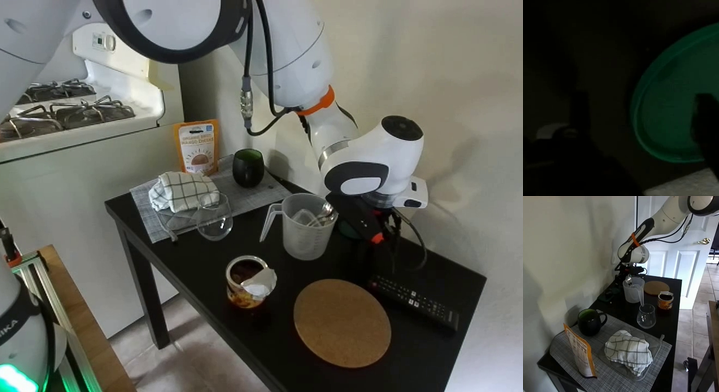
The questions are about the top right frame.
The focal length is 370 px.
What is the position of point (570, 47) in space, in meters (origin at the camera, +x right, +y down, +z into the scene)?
(-0.021, -0.021, 0.153)

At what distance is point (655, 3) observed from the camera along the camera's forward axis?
0.502ft

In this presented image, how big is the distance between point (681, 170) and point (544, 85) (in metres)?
0.109

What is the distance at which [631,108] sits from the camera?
17.9 centimetres

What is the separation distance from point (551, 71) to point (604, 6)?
3.6 centimetres

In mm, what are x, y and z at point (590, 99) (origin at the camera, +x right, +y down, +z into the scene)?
(-15, 1, 174)

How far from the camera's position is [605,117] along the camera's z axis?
185 mm

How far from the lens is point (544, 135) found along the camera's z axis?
17.1cm

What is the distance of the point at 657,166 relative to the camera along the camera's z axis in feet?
0.732

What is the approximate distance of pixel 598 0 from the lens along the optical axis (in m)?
0.144

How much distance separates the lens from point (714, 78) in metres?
0.188

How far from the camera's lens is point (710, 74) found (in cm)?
18.6

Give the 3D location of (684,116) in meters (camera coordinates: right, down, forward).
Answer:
(0.032, 0.009, 0.199)

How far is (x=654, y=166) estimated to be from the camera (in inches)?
8.75
